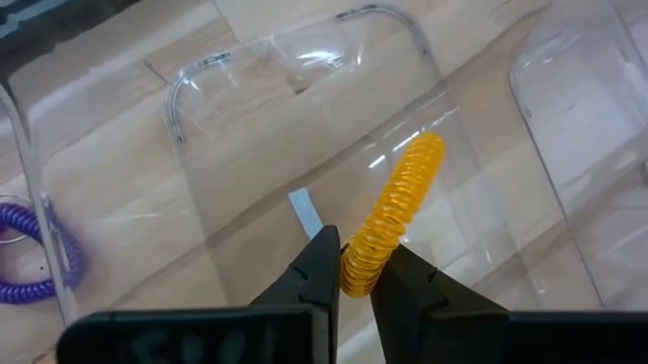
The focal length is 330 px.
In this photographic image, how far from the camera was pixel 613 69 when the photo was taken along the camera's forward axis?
18.2 centimetres

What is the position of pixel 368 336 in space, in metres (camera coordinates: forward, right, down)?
(0.161, 0.020, 0.075)

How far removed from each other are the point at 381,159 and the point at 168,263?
0.401 ft

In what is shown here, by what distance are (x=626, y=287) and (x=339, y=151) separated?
162mm

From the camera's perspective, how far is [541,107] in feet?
0.587

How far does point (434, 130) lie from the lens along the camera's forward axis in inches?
6.97

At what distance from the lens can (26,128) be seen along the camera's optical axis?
0.577ft

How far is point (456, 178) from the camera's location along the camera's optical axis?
17.3 centimetres

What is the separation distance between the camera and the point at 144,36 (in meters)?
0.184

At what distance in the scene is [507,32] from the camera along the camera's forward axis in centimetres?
18.5

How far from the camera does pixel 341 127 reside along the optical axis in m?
0.177

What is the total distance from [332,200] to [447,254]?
65mm

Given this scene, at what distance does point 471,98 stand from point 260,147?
118 mm

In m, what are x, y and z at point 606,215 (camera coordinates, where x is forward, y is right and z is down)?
(0.170, 0.147, 0.016)
